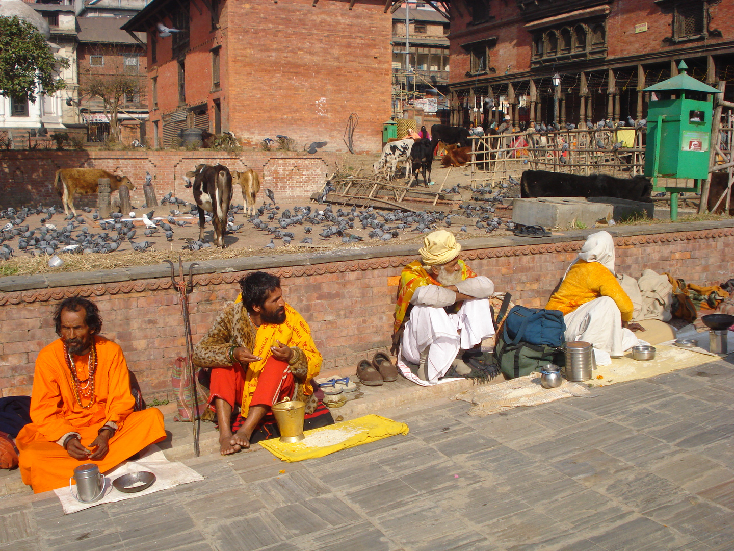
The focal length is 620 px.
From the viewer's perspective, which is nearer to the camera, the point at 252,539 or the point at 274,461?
the point at 252,539

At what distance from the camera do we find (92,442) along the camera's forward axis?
13.1ft

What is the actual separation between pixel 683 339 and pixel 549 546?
13.9ft

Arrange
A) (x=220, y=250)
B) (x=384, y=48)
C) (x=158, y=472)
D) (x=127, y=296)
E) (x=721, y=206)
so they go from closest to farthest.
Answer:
(x=158, y=472) < (x=127, y=296) < (x=220, y=250) < (x=721, y=206) < (x=384, y=48)

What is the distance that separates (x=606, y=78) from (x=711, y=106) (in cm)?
1889

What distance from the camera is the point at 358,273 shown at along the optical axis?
5930 mm

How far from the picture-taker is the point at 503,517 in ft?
11.3

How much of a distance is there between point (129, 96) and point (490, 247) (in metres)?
42.6

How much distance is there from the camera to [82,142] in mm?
22156

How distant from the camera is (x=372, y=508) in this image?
141 inches

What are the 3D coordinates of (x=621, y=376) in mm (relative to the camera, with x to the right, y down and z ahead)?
(2309, 913, 5609)

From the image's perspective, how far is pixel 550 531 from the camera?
3.30 m

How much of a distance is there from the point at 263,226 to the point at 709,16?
67.3ft

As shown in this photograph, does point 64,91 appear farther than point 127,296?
Yes

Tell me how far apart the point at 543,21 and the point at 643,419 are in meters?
27.8

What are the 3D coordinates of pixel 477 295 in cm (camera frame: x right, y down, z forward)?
(101, 18, 566)

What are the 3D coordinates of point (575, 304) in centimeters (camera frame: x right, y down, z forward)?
(210, 29, 622)

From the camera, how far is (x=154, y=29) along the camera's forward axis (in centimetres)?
3138

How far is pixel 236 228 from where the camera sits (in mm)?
11031

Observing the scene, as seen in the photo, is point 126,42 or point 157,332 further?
point 126,42

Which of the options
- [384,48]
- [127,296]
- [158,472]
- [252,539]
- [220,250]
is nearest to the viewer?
[252,539]

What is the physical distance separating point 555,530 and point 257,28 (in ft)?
75.4

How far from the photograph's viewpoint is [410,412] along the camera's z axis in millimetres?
5109
